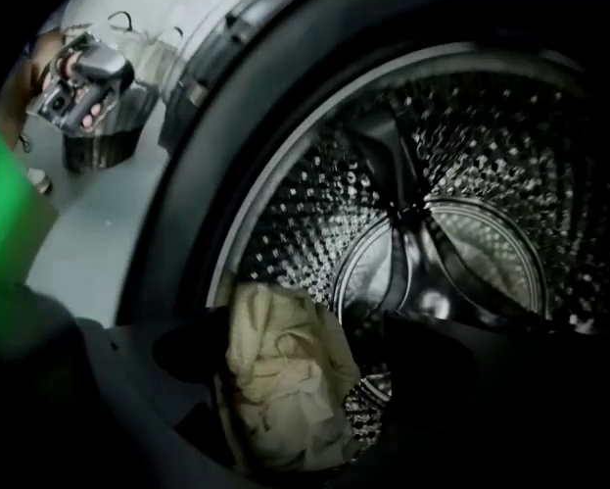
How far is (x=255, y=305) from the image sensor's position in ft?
0.57

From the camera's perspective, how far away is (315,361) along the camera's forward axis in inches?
5.86

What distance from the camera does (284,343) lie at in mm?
160

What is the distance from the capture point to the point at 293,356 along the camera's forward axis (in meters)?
0.15

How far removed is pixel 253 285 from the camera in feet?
0.63

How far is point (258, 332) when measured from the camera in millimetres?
154

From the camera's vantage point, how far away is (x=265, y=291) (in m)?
0.19

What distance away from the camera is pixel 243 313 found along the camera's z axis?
161mm

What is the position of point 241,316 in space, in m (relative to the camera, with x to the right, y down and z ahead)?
(-0.075, 0.085, 0.158)
